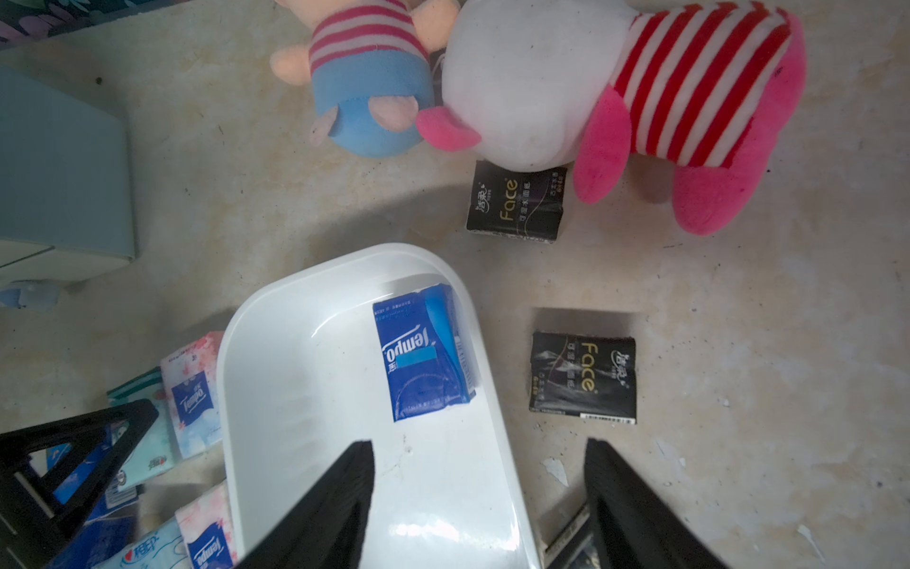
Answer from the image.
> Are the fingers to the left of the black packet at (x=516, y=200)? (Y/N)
Y
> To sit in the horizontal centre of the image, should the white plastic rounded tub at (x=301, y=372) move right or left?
right
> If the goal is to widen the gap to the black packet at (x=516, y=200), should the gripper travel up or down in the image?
down
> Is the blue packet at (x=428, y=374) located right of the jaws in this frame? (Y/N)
N
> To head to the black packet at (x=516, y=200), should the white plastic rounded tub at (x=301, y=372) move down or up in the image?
up
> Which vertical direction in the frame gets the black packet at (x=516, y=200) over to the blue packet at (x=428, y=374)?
down
